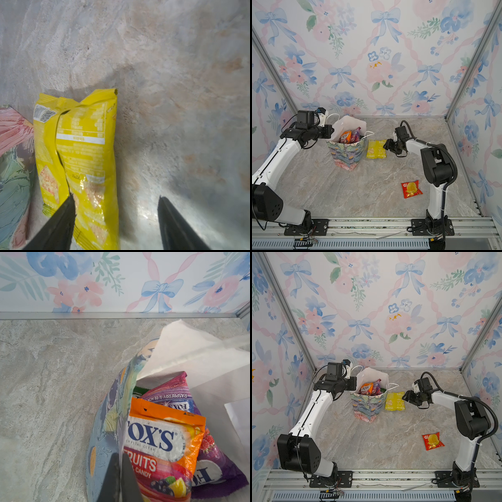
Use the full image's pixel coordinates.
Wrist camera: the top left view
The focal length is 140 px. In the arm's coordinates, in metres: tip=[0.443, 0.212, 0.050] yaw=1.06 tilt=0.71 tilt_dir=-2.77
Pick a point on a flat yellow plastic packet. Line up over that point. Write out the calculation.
Flat yellow plastic packet: pixel (83, 151)
Spot straight below the gripper: (136, 185)
Offset right in the picture ≈ -0.029 m
Offset up in the picture ≈ 0.031 m
Picture right, in the arm's axes = (cos(yaw), sin(yaw)) = (cos(1.06), sin(1.06)) = (0.489, 0.872)
Picture up, in the arm's axes = (-sin(yaw), cos(yaw)) = (-0.872, 0.489)
Move = offset right × picture right + offset up × picture up = -0.029 × (0.489, 0.872) + 0.031 × (-0.872, 0.489) = (-0.041, -0.010) m
New position = tip + move = (0.443, 0.212) + (-0.041, -0.010) = (0.402, 0.202) m
Length of the move = √((-0.041)² + (-0.010)²) = 0.042 m
Already lined up (within 0.02 m)? 0.042 ≥ 0.02, so no
